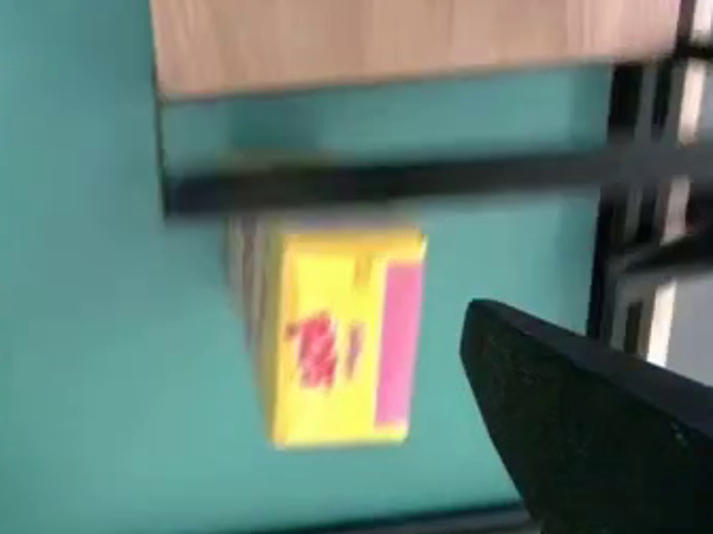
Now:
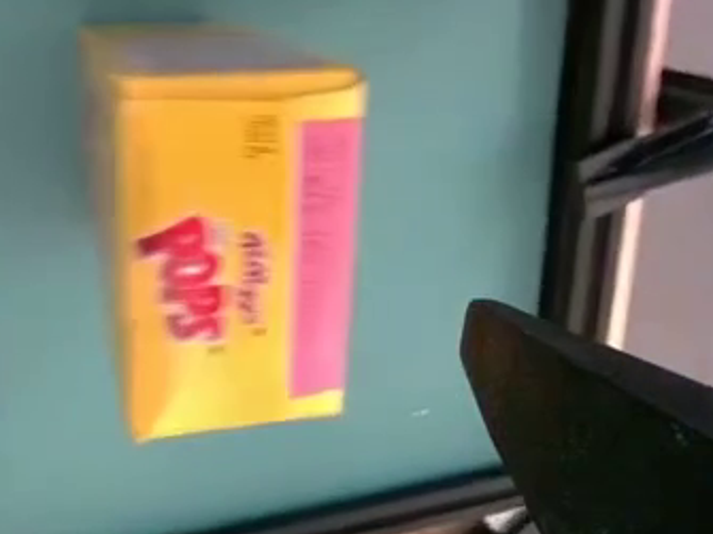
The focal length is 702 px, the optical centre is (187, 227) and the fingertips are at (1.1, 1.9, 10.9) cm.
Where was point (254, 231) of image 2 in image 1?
[357, 323]
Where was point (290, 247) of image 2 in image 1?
[378, 334]
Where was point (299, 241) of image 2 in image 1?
[383, 331]
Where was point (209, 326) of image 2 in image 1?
[327, 379]
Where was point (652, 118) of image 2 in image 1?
[679, 224]
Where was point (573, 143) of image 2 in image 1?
[611, 243]
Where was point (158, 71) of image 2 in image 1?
[303, 236]
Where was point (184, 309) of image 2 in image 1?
[312, 368]
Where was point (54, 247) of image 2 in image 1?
[200, 312]
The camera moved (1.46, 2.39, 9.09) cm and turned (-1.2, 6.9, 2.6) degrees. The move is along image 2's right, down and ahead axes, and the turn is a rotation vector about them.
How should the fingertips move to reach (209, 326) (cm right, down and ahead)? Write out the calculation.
In image 1: (327, 379)
Lens distortion: small
With the camera's turn undone = (327, 379) rotated by (1.2, -6.9, -2.6) degrees = (247, 357)
Shift in x = 247 - 209 = 38 px
Pixels from centre = 247 - 187 = 60 px
Depth = (focal length × move right - pixels from centre × move ahead) / shift = (702 × 1.46 - 60 × 9.09) / 38 = (1024.92 - 545.4) / 38 = 479.52 / 38 = 12.6 cm
Right of the camera = (x - centre x) × depth / focal length = (209 - 187) × 12.6 / 702 = 0.4 cm
Down from the camera = (y - centre y) × depth / focal length = (326 - 227) × 12.6 / 702 = 1.8 cm
From the fingertips = (right, down, depth) - fingertips = (0.4, 1.8, 12.6) - (1.1, 1.9, 10.9) = (-0.7, -0.1, 1.7) cm
Would the fingertips close on that exact spot? no
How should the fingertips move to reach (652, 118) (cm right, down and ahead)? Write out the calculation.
In image 1: (679, 224)
Lens distortion: small
With the camera's turn undone = (679, 224) rotated by (1.2, -6.9, -2.6) degrees = (562, 191)
Shift in x = 562 - 652 = -90 px
Pixels from centre = 562 - 187 = 375 px
Depth = (focal length × move right - pixels from centre × move ahead) / shift = (702 × 1.46 - 375 × 9.09) / (-90) = (1024.92 - 3408.75) / (-90) = -2383.83 / (-90) = 26.5 cm
Right of the camera ≈ 17.8 cm
Down from the camera ≈ -4.2 cm
From the fingertips = (right, down, depth) - fingertips = (17.8, -4.2, 26.5) - (1.1, 1.9, 10.9) = (16.7, -6.1, 15.6) cm
Would the fingertips close on that exact spot? no
